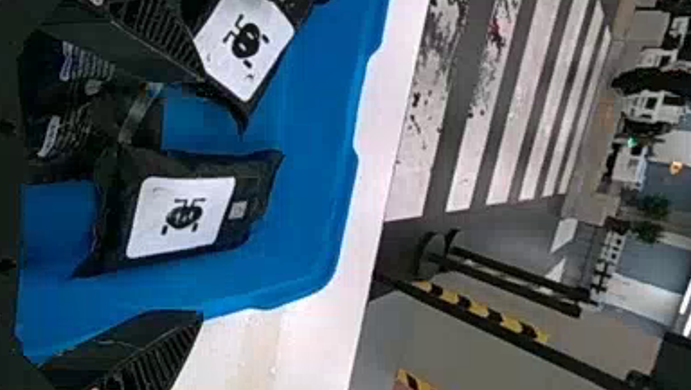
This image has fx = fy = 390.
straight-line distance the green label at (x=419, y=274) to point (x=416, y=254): Not in this picture
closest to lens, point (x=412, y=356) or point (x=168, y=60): Point (x=168, y=60)
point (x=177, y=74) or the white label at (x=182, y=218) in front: Point (x=177, y=74)
